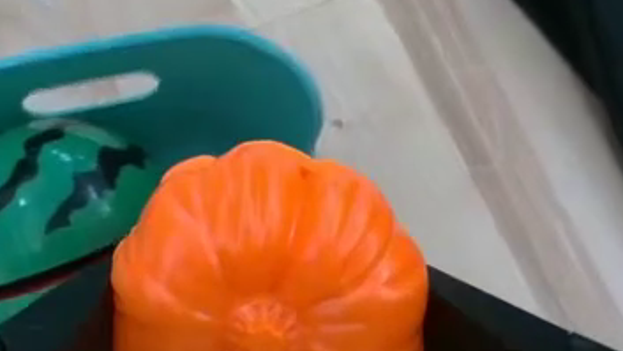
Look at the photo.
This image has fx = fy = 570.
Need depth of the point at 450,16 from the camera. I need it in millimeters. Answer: The point at 450,16 is at a depth of 203 millimeters.
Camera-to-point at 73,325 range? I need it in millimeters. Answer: The distance from the camera to the point at 73,325 comes out to 74 millimeters.
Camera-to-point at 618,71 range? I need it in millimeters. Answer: The range from the camera to the point at 618,71 is 190 millimeters.
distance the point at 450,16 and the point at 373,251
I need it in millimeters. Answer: A straight line from the point at 450,16 to the point at 373,251 would be 143 millimeters long.
